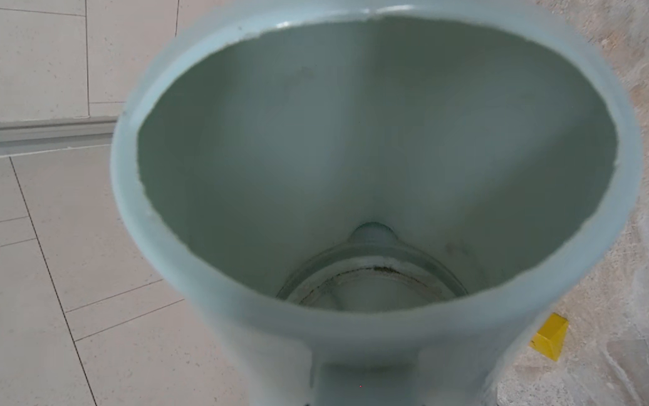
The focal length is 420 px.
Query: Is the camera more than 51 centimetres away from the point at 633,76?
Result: nope
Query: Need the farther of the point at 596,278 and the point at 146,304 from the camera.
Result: point at 146,304
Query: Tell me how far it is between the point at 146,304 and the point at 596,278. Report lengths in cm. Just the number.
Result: 44.9
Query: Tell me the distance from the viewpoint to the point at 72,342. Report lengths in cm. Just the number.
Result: 44.4
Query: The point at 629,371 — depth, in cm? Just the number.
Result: 31.5
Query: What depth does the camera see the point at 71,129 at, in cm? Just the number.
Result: 63.8
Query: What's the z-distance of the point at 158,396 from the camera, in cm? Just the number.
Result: 42.5
